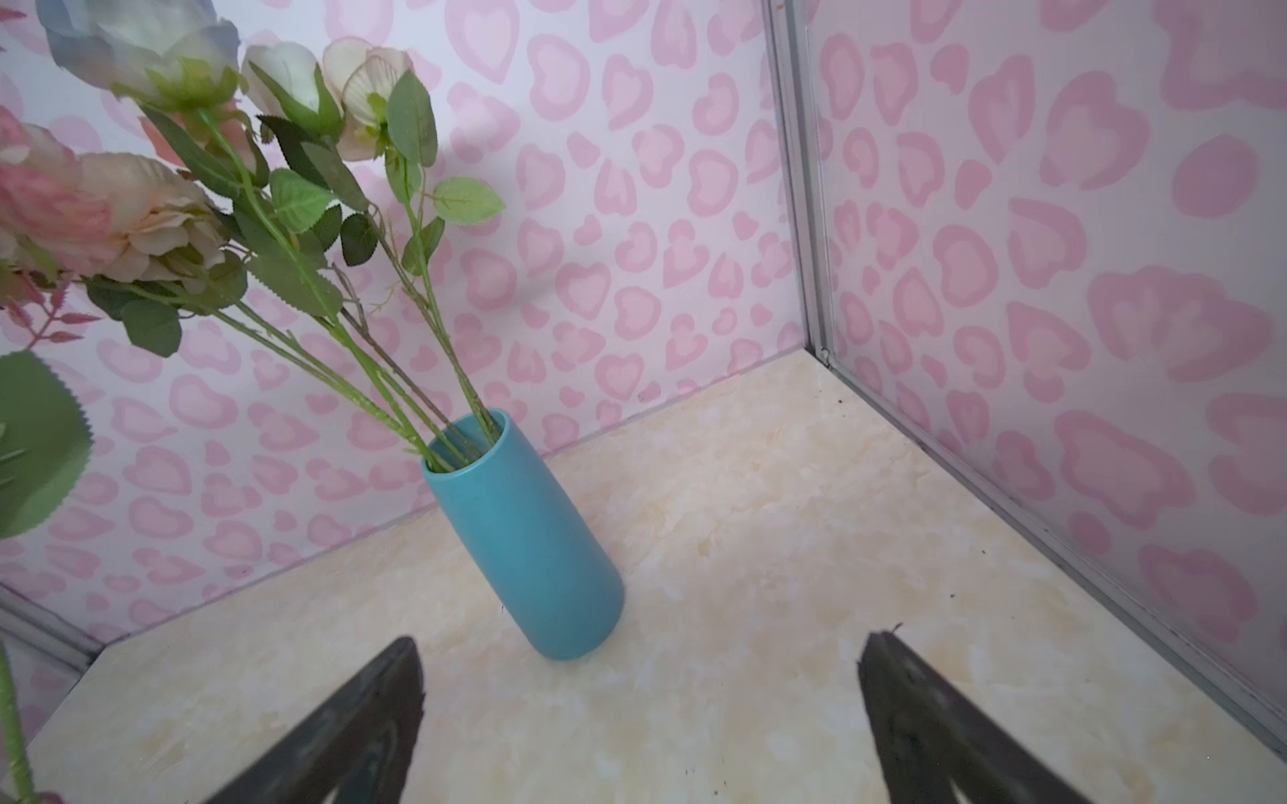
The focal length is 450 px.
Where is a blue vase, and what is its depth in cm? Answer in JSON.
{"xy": [521, 537], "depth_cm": 33.0}
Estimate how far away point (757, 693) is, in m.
0.338
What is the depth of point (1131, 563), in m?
0.347
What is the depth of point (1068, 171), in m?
0.296
